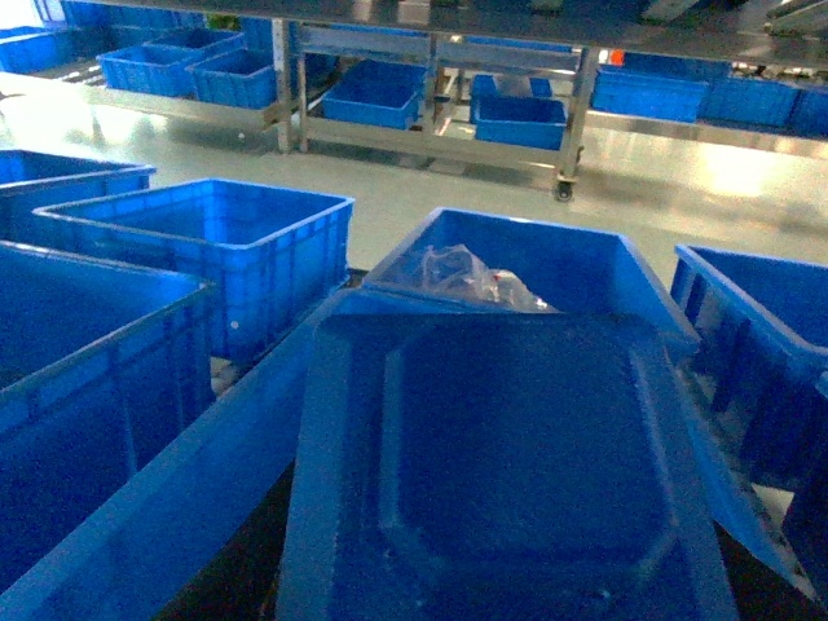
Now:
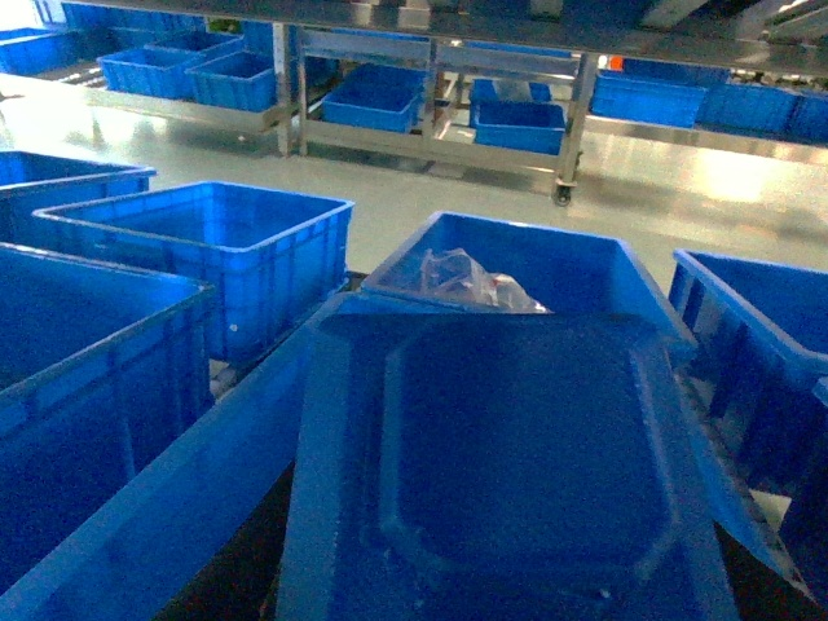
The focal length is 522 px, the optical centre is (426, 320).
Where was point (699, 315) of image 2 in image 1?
[701, 309]
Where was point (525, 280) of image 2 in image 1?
[527, 275]
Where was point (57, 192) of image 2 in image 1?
[57, 190]
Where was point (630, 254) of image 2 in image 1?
[632, 249]
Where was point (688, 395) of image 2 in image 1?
[691, 390]
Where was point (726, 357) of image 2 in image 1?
[728, 352]
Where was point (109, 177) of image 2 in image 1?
[109, 175]
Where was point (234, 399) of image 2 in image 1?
[235, 396]
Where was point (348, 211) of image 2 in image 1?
[349, 208]
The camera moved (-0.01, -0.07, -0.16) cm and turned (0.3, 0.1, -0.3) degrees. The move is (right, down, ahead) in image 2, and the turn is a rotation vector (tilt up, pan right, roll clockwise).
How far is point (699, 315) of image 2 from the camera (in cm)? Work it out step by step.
Same point in image 1: (701, 309)
Lens distortion: small
Without the rotation = (701, 309) rotated by (-0.3, -0.1, 0.3) degrees = (700, 313)
Disparity in y = 313 - 315 = -2 px, too small to triangulate
Depth by eye: about 79.1 cm
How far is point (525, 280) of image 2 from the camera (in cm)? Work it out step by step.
Same point in image 1: (527, 275)
Lens distortion: small
Without the rotation = (527, 275) rotated by (-0.3, -0.1, 0.3) degrees = (526, 278)
Disparity in y = 278 - 280 = -2 px, too small to triangulate
Depth by eye: about 97.9 cm
